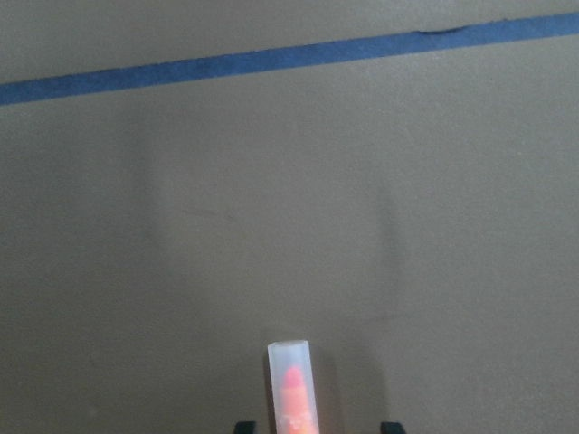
Q: From where this photo was taken, how far away is point (204, 198)? Measure in cm. Number only.
A: 17.5
Q: From where this photo was taken, how far away is point (415, 265)? Measure in cm. Number only.
A: 16.8
Q: From where this photo was taken, how far away is point (94, 374)? Measure in cm. Number only.
A: 16.6
Q: From where this photo was taken, how far away is point (261, 136)? Measure in cm. Number only.
A: 17.9
